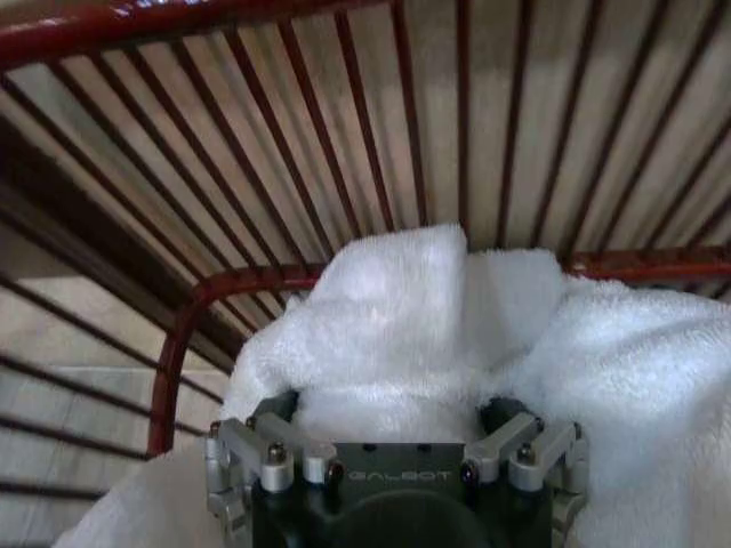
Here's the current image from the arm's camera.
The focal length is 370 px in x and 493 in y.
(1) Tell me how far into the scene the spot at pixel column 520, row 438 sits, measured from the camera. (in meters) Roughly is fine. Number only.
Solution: 0.14
